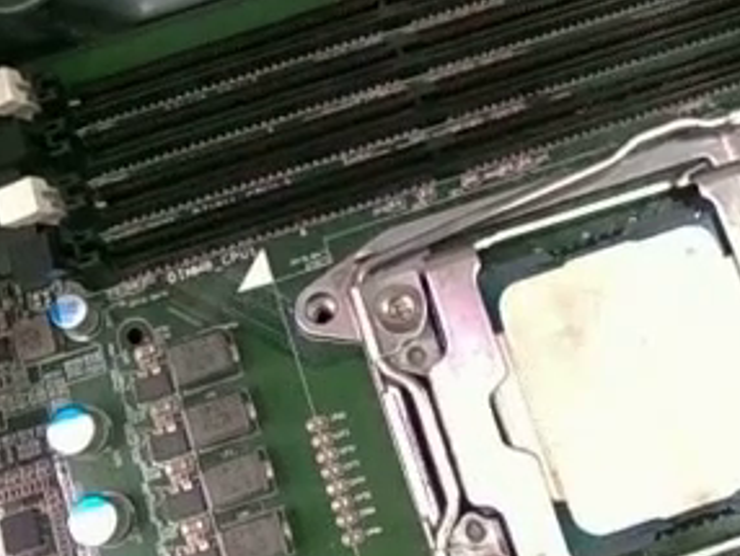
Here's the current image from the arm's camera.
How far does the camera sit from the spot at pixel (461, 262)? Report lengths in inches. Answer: 6.8 inches
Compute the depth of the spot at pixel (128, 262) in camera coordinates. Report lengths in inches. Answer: 7.0 inches
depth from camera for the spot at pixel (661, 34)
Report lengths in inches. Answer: 7.3 inches
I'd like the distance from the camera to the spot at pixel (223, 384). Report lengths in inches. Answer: 6.9 inches
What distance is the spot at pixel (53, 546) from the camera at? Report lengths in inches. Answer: 6.7 inches
